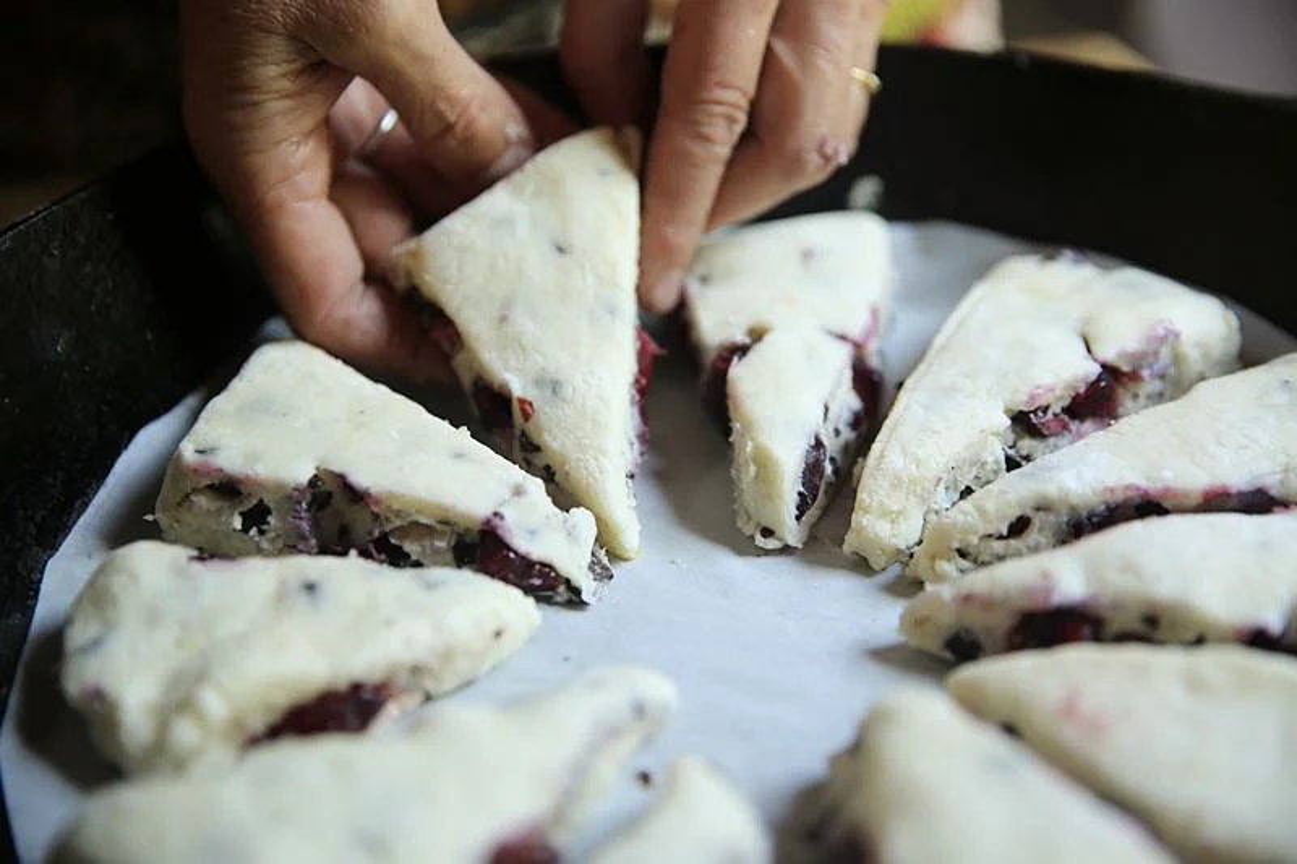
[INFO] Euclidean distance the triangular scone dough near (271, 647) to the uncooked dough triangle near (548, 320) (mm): 114
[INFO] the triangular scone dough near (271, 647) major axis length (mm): 93
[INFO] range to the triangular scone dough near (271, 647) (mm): 386
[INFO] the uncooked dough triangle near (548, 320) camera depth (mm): 464
